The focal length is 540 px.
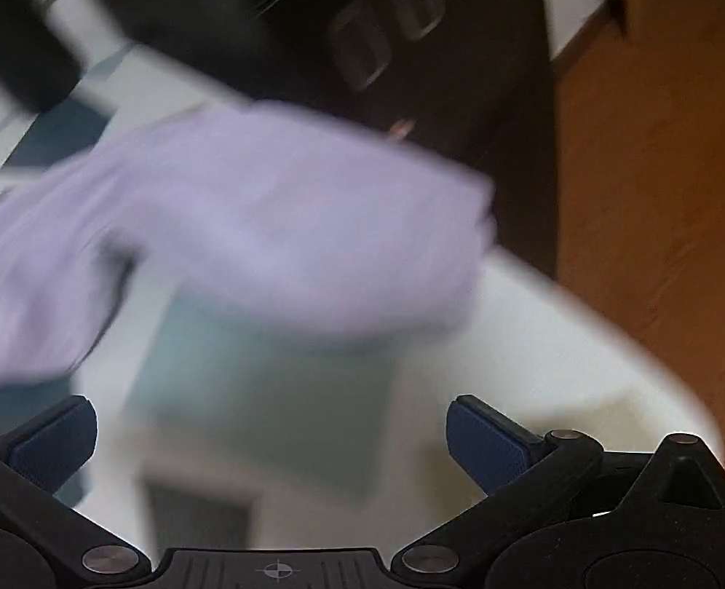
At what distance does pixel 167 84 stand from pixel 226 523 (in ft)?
1.019

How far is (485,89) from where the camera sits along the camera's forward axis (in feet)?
1.622

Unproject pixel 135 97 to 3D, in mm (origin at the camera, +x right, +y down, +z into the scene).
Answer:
(-169, -151, 376)

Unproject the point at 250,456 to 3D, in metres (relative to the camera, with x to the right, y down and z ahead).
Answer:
(-0.044, 0.067, 0.217)

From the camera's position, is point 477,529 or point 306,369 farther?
point 306,369

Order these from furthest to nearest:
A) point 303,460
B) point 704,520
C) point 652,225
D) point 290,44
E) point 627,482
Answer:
point 652,225, point 290,44, point 303,460, point 627,482, point 704,520

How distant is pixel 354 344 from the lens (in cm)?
23.0

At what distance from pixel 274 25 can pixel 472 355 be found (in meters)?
0.231

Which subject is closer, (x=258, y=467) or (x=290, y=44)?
(x=258, y=467)

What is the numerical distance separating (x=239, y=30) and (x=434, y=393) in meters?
0.240

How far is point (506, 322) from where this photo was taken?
215 mm

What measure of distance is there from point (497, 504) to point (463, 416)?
5.2 cm

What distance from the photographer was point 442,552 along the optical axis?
0.064 meters

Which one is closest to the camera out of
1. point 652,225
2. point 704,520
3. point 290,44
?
point 704,520

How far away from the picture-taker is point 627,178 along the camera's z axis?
3.690 ft

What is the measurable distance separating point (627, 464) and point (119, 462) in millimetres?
218

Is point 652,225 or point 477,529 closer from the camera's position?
point 477,529

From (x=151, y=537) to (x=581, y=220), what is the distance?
3.591ft

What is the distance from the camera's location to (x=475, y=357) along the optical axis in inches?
8.36

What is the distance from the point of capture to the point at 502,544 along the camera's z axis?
0.067 meters

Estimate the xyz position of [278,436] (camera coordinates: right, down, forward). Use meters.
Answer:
(-0.033, 0.058, 0.218)

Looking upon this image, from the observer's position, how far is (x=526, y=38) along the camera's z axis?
502 mm

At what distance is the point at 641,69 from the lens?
125.3 cm
